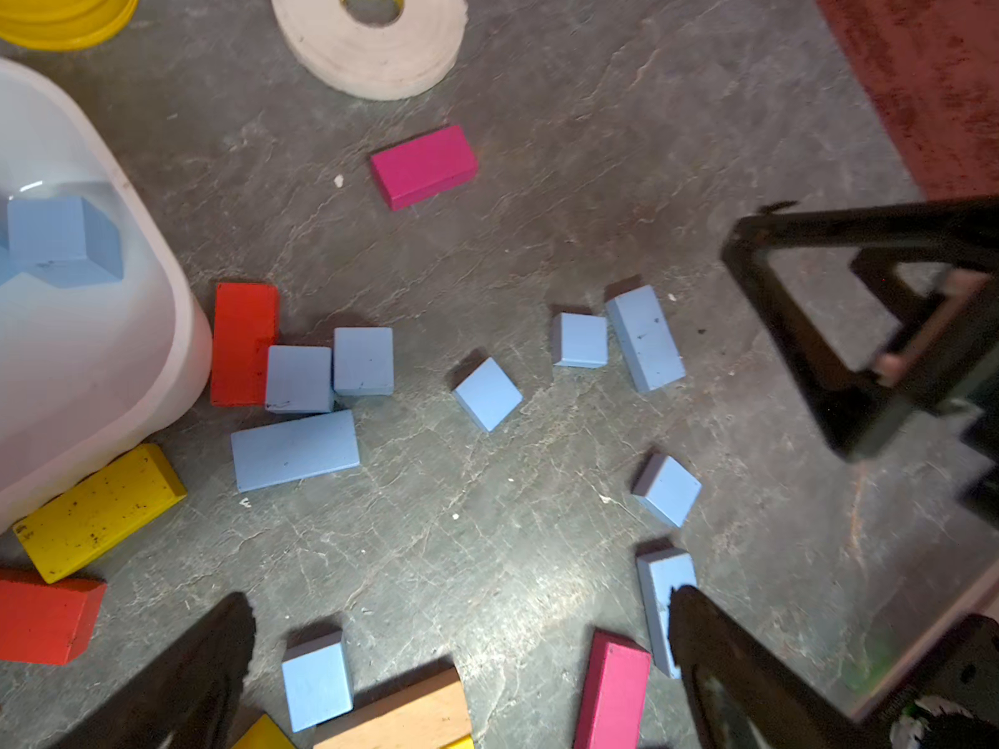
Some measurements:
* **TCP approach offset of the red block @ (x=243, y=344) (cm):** 14
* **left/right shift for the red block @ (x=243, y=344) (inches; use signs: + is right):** -4
